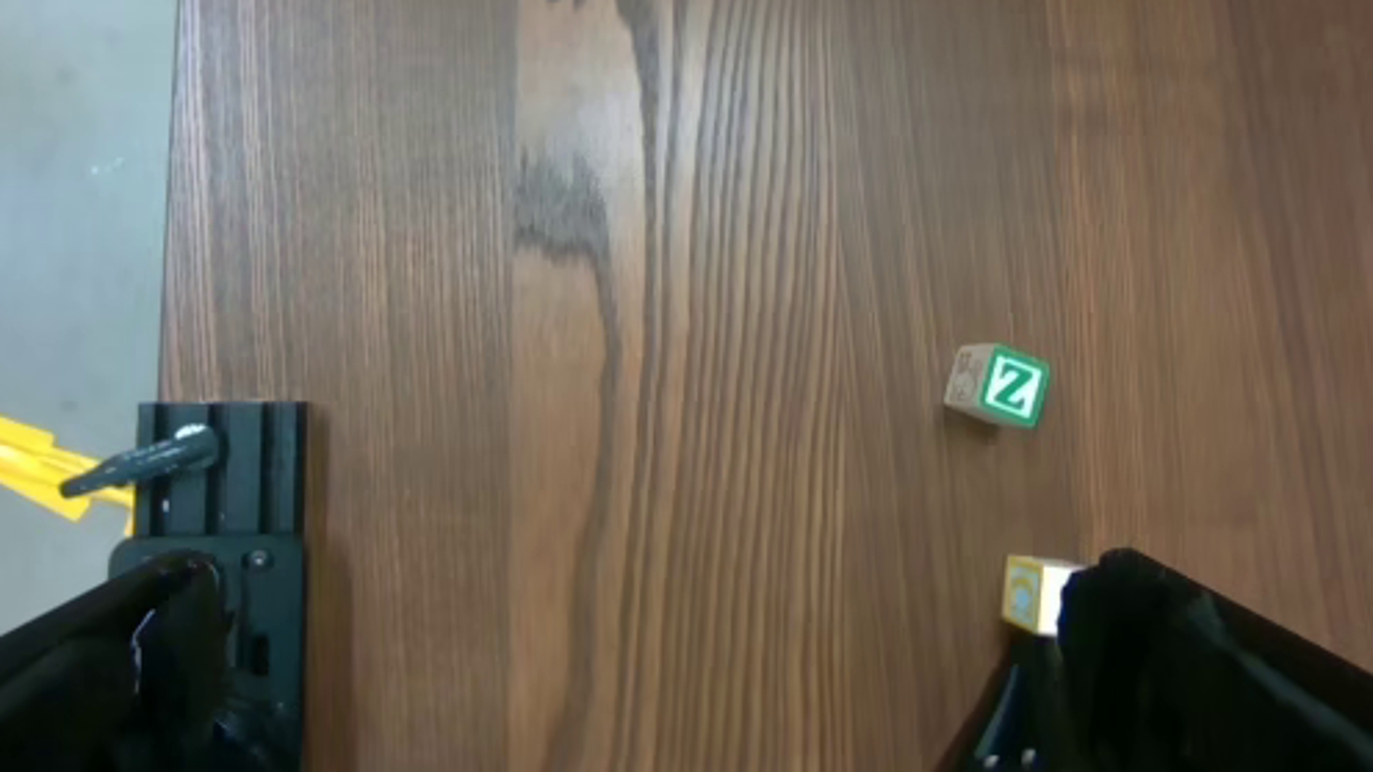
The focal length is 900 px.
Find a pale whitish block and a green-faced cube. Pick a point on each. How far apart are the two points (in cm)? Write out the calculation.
Pale whitish block: at (1033, 582), depth ≈ 40.6 cm
Green-faced cube: at (997, 386), depth ≈ 39.8 cm
Offset in the image plane ≈ 9.3 cm
Depth offset = 40.6 - 39.8 = 0.8 cm
Straight-line distance = √(offset in the image plane² + depth offset²) = √(9.3² + 0.8²) = 9.3 cm
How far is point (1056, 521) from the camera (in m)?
0.428
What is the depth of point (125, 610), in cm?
8.0
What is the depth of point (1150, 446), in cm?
44.2
